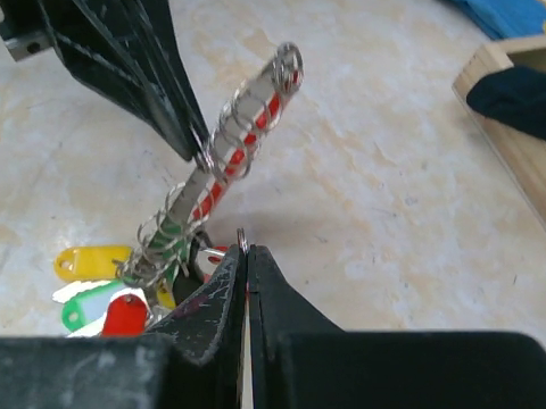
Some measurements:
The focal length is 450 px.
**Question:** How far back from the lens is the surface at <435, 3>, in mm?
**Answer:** 465 millimetres

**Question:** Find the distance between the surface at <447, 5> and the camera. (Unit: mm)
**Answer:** 467 millimetres

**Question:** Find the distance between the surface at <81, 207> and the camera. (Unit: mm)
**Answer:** 288 millimetres

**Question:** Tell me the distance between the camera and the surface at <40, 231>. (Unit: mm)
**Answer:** 275 millimetres

